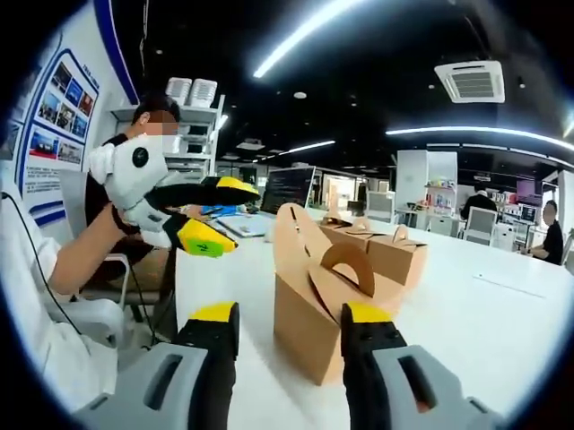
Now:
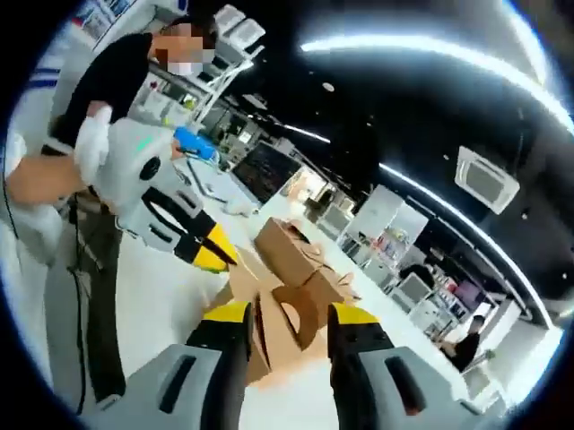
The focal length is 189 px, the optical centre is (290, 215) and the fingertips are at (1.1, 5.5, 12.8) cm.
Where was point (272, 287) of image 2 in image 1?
[320, 260]
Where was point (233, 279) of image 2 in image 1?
[281, 271]
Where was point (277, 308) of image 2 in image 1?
[329, 273]
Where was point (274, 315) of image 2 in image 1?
[328, 279]
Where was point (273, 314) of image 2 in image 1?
[326, 279]
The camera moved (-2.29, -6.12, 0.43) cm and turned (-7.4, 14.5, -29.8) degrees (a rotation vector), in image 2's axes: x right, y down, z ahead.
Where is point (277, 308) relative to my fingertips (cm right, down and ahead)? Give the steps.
In image 1: (329, 273)
Lens distortion: too large to triangulate
Depth by eye: about 17.3 cm
Right of the camera: about -1.3 cm
Down from the camera: about 9.3 cm
From the fingertips = (right, down, depth) - fingertips = (-1.3, 9.3, 17.3) - (1.1, 5.5, 12.8) = (-2.4, 3.8, 4.5) cm
Between the fingers? no
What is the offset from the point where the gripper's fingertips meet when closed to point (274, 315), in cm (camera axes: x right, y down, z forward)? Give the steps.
In image 1: (328, 279)
Lens distortion: too large to triangulate
Depth by eye: about 16.1 cm
Right of the camera: about -1.4 cm
Down from the camera: about 9.5 cm
From the fingertips = (right, down, depth) - fingertips = (-1.4, 9.5, 16.1) - (1.1, 5.5, 12.8) = (-2.5, 4.0, 3.3) cm
Between the fingers? no
